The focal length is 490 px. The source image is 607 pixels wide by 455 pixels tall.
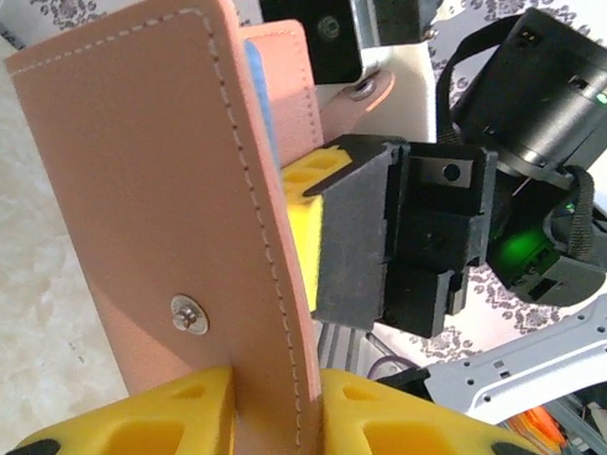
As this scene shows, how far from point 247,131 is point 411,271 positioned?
12.0 centimetres

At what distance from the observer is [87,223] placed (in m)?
0.10

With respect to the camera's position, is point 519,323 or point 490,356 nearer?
point 490,356

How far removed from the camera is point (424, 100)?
176mm

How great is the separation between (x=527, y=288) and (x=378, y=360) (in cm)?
52.2

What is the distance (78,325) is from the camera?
1.390 ft

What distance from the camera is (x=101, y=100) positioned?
3.06 inches

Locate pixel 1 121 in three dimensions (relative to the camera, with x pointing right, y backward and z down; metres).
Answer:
(-0.350, -0.534, -0.122)

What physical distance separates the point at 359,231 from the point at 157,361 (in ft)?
0.23

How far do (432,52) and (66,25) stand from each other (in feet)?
1.78

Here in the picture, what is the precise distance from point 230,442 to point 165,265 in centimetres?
3.3

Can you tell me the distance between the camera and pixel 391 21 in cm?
16.2

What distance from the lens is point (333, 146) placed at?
0.17 metres

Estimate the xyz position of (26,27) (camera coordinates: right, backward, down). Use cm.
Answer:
(-43.7, -72.5, -31.5)

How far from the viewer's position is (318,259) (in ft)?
0.43

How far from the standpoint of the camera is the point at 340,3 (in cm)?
16.2

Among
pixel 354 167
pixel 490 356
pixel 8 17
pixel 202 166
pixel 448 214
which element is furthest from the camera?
pixel 8 17

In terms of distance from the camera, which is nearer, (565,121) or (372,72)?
(372,72)

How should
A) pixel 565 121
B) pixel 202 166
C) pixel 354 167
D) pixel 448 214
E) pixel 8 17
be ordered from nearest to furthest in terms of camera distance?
1. pixel 202 166
2. pixel 354 167
3. pixel 448 214
4. pixel 565 121
5. pixel 8 17

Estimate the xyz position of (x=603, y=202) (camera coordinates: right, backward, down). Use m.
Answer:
(0.191, -0.321, -0.016)

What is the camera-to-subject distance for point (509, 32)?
217mm

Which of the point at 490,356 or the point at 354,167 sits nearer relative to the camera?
the point at 354,167

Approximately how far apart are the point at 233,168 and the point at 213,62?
0.01m
